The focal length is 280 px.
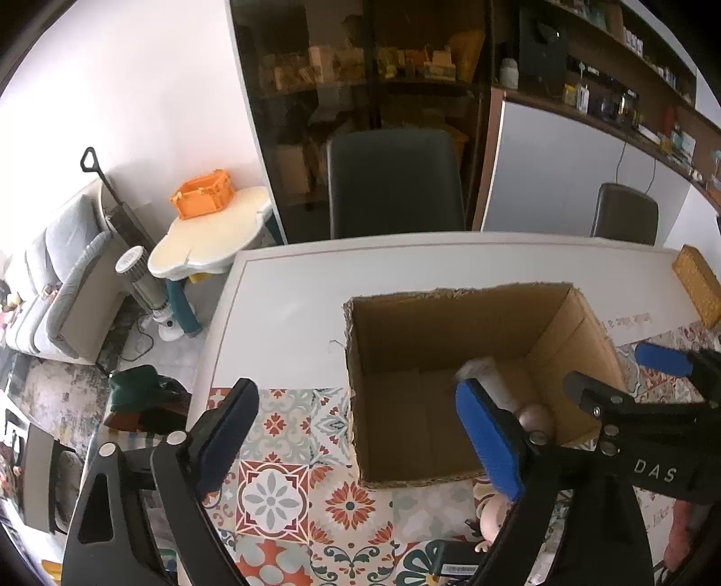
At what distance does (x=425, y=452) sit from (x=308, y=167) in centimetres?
108.7

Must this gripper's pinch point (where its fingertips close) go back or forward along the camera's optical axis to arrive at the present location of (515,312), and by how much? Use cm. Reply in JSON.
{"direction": "forward", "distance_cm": 11.0}

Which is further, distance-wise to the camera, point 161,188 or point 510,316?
point 161,188

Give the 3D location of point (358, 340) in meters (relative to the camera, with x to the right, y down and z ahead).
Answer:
(0.000, 0.033, 0.263)

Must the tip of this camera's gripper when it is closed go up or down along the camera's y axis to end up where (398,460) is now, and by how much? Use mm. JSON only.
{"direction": "down", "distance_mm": 133}

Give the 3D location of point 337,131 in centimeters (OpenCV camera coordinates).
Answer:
(-7.7, -66.9, 90.7)

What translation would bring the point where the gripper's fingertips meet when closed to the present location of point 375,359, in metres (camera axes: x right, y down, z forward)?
(0.020, 0.024, 0.171)

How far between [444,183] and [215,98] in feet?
3.71

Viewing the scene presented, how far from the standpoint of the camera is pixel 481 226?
102.9 cm

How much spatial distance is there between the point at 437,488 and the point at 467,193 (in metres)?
1.16

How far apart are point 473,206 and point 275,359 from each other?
3.499 ft

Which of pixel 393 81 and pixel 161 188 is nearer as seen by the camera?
pixel 393 81

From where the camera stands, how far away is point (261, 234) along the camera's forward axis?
3.430ft

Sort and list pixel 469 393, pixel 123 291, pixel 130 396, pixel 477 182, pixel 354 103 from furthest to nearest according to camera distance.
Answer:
pixel 123 291
pixel 477 182
pixel 354 103
pixel 130 396
pixel 469 393

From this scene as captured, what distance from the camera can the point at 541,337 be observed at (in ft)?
0.92

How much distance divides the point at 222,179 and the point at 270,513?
1341 millimetres

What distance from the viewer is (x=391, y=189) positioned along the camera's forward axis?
73.1 cm

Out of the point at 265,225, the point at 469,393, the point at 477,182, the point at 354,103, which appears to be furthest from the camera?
the point at 265,225

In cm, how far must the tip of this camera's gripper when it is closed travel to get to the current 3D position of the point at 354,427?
5.4

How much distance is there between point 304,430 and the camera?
1.006ft

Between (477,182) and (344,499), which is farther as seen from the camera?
(477,182)

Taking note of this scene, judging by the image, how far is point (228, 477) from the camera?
0.27m

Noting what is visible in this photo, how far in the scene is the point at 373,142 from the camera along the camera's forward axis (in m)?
0.66

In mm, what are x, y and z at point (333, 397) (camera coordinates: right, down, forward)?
(-30, 114, 332)

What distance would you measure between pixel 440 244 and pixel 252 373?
392mm

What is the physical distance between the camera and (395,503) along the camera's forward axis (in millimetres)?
244

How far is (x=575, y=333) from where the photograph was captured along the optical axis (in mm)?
220
